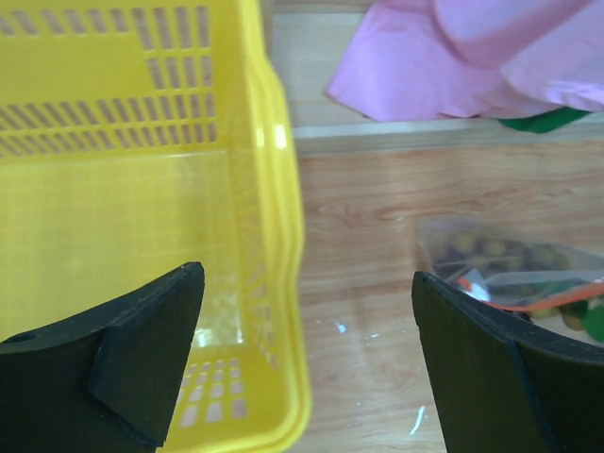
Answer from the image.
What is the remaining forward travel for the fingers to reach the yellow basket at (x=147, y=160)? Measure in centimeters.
26.9
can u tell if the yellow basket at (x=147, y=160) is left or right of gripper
left
